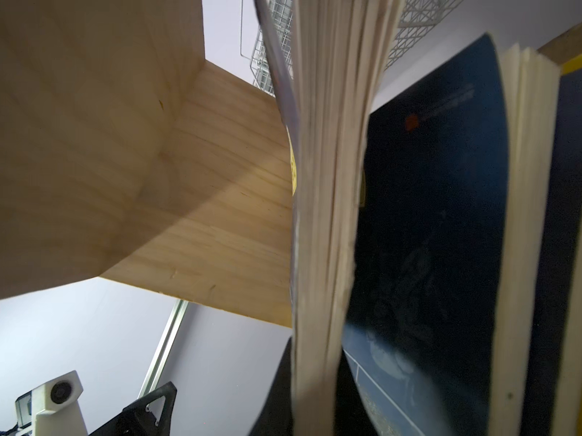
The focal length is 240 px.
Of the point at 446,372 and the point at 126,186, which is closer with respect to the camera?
the point at 446,372

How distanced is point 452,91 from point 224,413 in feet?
2.709

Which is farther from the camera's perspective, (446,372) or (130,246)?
(130,246)

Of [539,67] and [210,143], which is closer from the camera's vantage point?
[539,67]

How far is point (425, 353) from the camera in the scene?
0.086 meters

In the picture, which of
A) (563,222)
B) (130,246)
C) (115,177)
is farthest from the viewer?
(130,246)

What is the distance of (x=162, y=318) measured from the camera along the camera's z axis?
64.5 centimetres

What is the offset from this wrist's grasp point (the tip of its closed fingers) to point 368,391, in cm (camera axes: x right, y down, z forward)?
(2.8, 2.7, 1.6)

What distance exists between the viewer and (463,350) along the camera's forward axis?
7.3 centimetres

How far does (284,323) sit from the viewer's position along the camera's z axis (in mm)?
238

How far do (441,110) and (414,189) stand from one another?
0.094 feet

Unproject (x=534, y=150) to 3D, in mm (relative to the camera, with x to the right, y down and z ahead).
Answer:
(72, -19, 65)

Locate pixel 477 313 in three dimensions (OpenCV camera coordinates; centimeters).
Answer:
(5.7, 2.7, 7.1)

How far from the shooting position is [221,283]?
0.226 meters

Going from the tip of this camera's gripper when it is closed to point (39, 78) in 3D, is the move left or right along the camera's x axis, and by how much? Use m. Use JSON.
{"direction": "left", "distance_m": 0.095}

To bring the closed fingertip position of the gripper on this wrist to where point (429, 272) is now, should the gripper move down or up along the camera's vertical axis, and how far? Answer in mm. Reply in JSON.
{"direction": "up", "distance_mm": 29}

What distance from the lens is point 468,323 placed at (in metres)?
0.073

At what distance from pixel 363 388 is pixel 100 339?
0.719 metres

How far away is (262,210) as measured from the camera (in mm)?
239

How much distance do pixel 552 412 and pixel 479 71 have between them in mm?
93

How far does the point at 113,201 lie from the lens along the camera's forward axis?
177 millimetres

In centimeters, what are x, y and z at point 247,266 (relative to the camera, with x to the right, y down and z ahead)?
(-3.8, 4.1, 23.2)

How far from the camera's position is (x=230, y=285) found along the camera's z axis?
228 millimetres

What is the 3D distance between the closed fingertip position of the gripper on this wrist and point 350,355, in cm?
4.4

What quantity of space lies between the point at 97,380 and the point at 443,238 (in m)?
0.810

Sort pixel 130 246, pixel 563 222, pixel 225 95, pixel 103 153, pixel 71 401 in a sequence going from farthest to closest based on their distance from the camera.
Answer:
pixel 71 401 → pixel 225 95 → pixel 130 246 → pixel 103 153 → pixel 563 222

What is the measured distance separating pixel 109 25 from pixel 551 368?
196 mm
